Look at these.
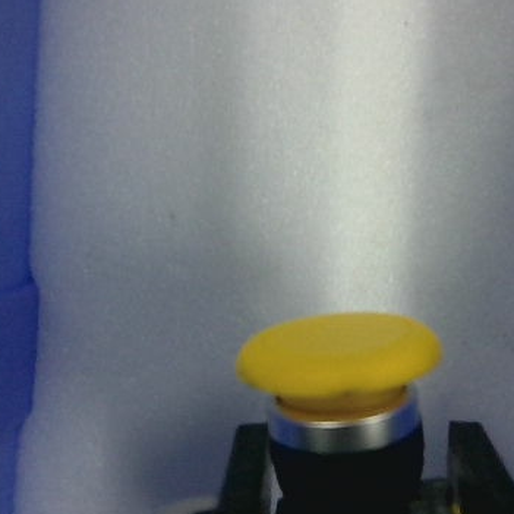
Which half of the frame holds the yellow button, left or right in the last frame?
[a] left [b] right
b
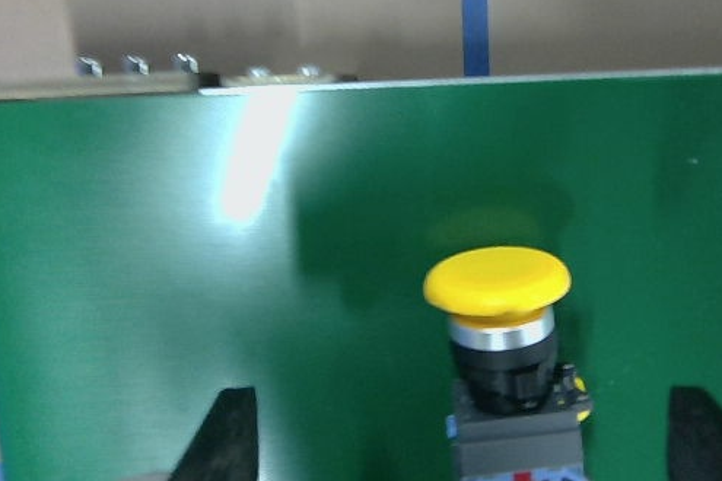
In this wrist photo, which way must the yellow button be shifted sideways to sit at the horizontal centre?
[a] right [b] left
b
